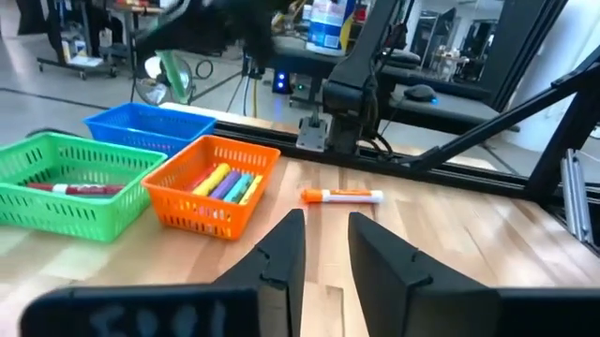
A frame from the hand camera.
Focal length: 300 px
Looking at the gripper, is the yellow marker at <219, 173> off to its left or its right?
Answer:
left
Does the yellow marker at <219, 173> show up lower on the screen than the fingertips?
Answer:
no
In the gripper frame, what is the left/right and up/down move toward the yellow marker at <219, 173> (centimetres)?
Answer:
12.0 cm left, 8.4 cm down
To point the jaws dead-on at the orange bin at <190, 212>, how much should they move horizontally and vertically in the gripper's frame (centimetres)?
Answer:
12.4 cm left, 8.7 cm down
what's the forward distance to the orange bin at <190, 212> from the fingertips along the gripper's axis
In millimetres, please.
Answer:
approximately 176 mm
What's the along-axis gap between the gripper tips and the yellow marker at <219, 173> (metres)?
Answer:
approximately 0.278 m
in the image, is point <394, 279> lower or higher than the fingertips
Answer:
lower
